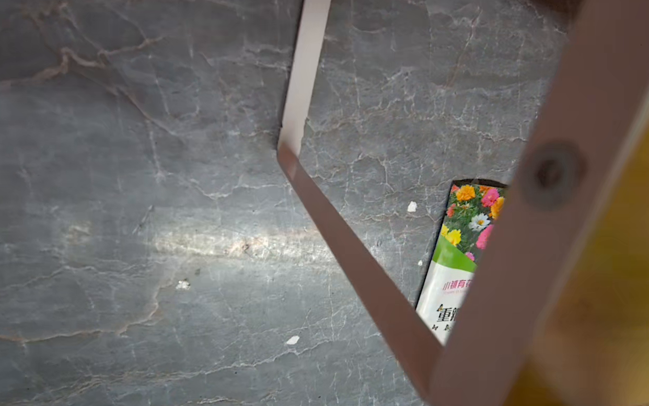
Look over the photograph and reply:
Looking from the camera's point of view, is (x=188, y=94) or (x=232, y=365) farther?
(x=232, y=365)

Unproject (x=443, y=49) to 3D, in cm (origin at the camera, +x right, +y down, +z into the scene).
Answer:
(6.7, -7.9, 19.6)

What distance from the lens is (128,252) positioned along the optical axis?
18.7 cm

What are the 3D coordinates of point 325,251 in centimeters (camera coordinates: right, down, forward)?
(0.2, 2.9, 22.0)

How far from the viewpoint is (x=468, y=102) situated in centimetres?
21.2

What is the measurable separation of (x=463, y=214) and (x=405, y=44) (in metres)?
0.110

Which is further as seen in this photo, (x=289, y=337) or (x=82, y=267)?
(x=289, y=337)

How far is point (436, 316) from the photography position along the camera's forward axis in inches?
10.39

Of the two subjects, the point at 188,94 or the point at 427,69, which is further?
the point at 427,69

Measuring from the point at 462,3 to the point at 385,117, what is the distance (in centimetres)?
6.8

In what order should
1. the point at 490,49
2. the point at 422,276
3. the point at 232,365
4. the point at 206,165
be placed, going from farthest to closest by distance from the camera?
the point at 422,276 > the point at 232,365 > the point at 490,49 > the point at 206,165

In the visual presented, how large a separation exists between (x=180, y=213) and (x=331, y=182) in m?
0.080

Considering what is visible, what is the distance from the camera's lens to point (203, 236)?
19.5 cm

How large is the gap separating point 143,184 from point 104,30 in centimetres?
6.1

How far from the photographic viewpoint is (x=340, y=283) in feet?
0.758

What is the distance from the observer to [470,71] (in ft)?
0.673

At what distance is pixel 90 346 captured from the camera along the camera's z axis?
0.198m

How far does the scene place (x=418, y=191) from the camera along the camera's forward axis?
0.224 meters

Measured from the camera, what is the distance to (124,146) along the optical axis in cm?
17.1

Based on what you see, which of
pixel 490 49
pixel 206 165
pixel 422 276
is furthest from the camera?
pixel 422 276

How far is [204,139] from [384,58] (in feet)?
0.326

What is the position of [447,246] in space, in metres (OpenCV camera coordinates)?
(0.087, 0.029, 0.240)

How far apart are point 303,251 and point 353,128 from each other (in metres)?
0.074
